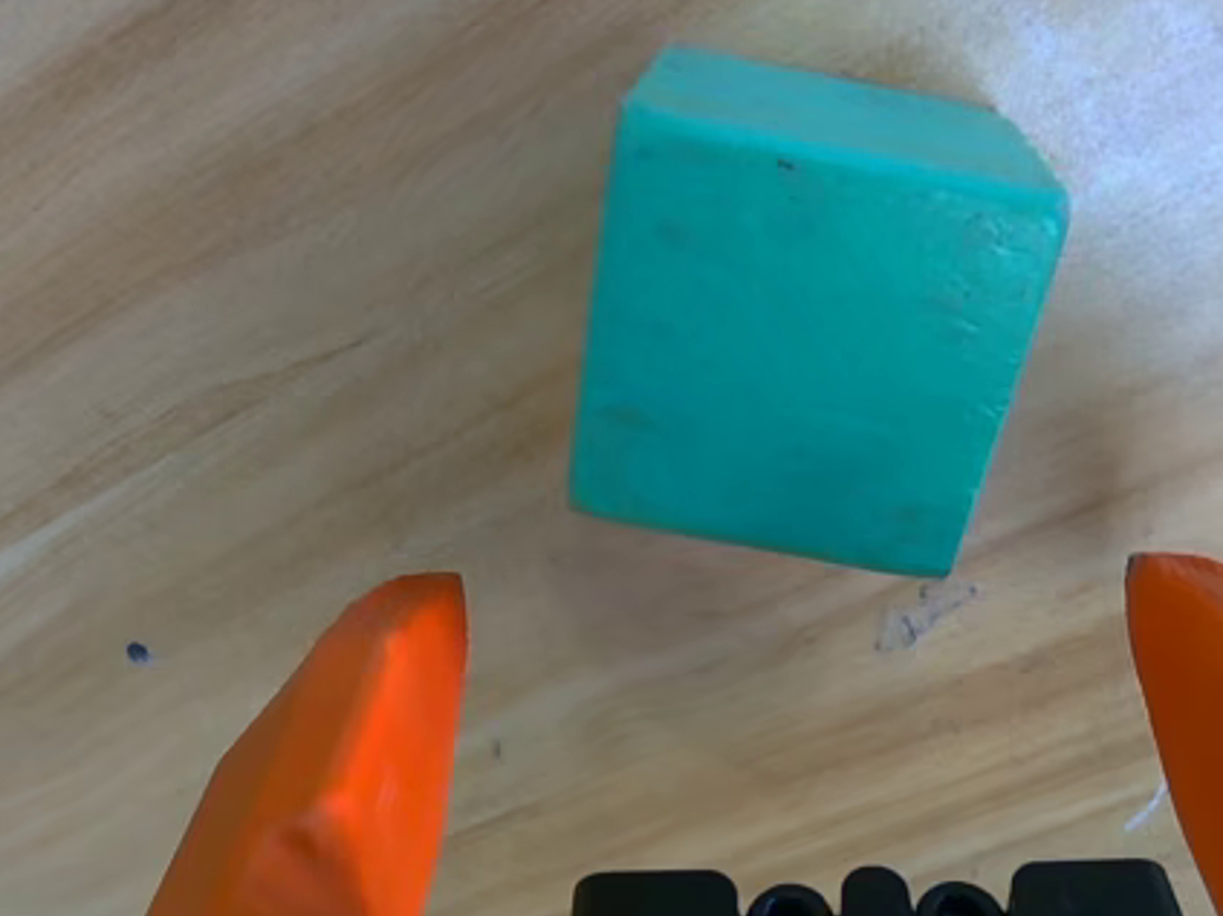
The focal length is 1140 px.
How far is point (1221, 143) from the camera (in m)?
0.13
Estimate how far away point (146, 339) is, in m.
0.15
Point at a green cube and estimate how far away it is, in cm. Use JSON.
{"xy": [816, 319], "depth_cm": 10.3}
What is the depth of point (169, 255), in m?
0.14
